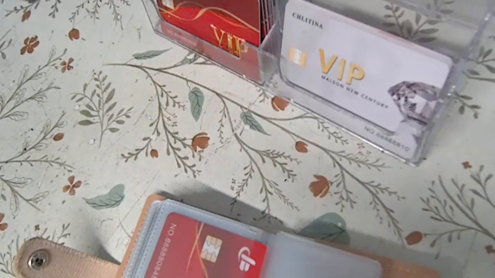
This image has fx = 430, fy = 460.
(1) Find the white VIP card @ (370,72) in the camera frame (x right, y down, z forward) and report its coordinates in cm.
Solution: (6.4, -3.6, 20.8)
